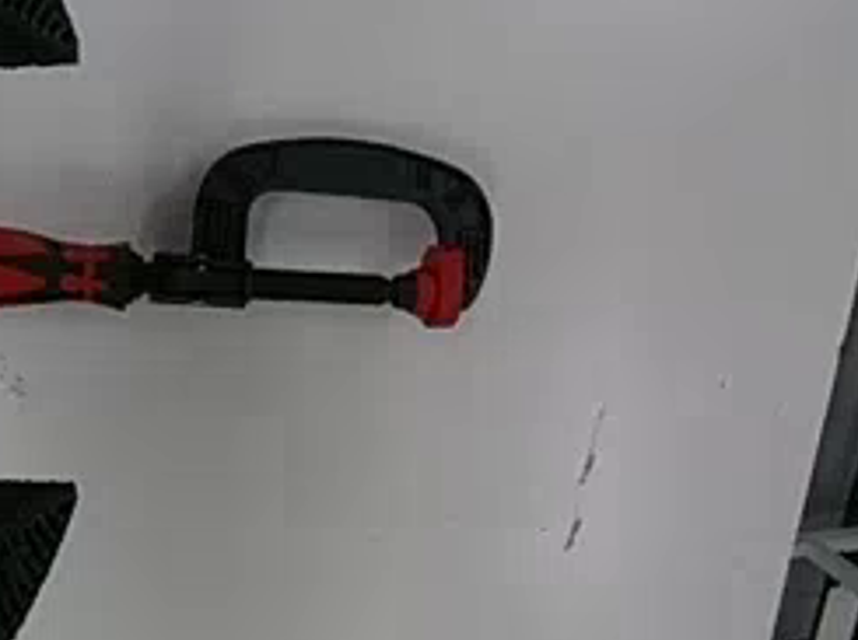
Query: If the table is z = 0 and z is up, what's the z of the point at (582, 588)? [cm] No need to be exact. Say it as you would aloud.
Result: zero centimetres
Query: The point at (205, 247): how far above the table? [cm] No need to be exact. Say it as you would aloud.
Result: two centimetres
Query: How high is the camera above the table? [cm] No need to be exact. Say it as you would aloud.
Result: twenty-eight centimetres
